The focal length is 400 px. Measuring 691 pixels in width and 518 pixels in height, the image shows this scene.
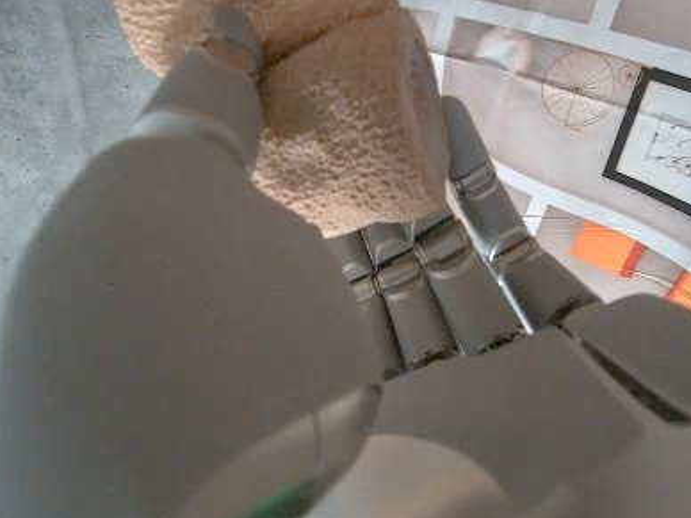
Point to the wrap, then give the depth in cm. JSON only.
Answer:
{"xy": [328, 91], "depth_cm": 10.1}

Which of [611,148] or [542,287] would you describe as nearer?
[542,287]

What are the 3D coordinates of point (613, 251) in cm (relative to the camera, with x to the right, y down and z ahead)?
(28.5, -0.7, 39.9)

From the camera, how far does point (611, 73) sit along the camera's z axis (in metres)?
0.35

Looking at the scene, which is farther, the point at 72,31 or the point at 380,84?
the point at 72,31

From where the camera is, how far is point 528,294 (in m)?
0.11

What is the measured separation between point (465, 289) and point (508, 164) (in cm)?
36.3

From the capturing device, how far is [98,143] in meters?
0.86

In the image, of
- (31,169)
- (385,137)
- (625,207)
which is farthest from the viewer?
(31,169)

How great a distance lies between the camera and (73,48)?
2.453 ft

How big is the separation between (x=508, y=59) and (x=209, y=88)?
404 millimetres

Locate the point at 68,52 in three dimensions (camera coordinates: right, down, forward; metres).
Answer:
(-0.488, -0.338, 0.745)

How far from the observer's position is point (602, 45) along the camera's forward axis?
1.155 feet

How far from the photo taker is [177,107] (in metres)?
0.08

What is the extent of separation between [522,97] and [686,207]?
7.17 inches

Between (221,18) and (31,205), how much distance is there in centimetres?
93.0

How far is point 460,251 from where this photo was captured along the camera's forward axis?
5.08 inches

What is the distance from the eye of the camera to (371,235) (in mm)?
143
